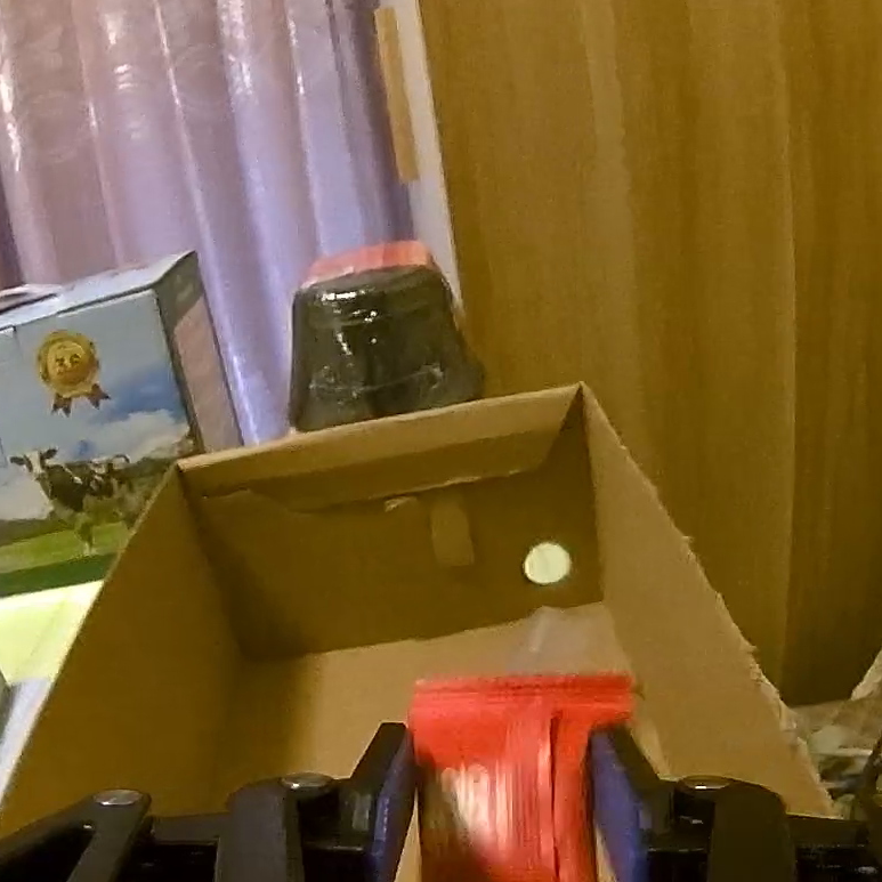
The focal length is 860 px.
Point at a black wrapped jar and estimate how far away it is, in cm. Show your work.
Location: (381, 346)
Opposite edges: (290, 347), (460, 316)
Size in the image = √((460 - 290)² + (347 - 316)²) = 173 px
True size ≈ 10.6 cm
Distance from the camera = focal length × true size / size in the image = 860 × 10.6 / 173 = 52.7 cm
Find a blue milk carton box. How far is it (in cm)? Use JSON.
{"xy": [27, 426], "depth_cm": 51.2}
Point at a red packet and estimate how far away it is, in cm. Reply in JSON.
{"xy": [524, 814], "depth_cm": 13.0}
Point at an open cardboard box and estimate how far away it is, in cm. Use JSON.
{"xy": [347, 483], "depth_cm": 41.6}
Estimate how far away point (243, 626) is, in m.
0.452
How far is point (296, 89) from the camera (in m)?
1.232
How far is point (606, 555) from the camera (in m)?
0.432
